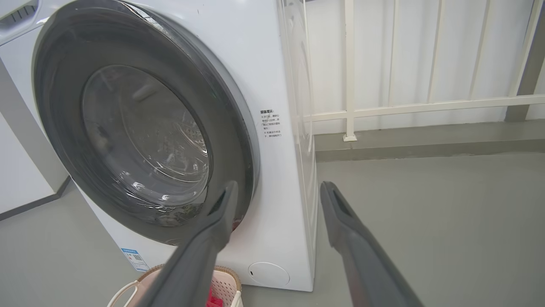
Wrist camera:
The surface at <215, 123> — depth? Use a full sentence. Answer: The distance from the camera to the surface at <215, 123> is 30 cm.
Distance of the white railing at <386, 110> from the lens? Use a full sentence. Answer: From the look of it, the white railing at <386, 110> is 98 cm from the camera.
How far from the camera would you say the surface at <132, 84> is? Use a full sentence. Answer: From the viewpoint of this photo, the surface at <132, 84> is 37 cm away.
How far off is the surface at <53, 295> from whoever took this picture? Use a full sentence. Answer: Along the camera's viewing axis, the surface at <53, 295> is 63 cm out.
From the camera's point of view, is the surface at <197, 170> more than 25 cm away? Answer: yep
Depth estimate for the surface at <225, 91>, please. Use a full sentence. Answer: The surface at <225, 91> lies at roughly 28 cm from the camera.
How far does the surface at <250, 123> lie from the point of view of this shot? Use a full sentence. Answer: The range from the camera to the surface at <250, 123> is 32 cm.
